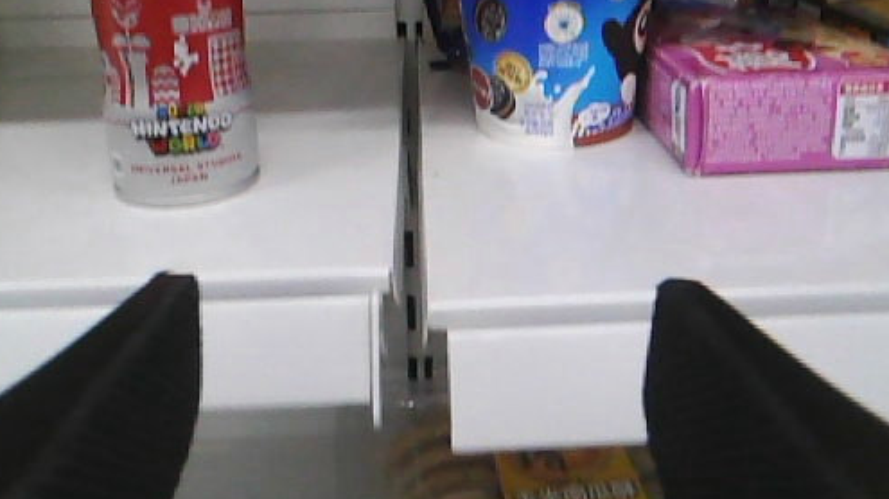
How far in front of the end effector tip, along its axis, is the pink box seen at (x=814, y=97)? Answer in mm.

The pink box seen at (x=814, y=97) is 189 millimeters ahead.

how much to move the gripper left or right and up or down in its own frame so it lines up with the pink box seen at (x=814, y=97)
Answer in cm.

To line the gripper up with the pink box seen at (x=814, y=97) in its own frame, it should move 13.5 centimeters to the right and 3.3 centimeters down.

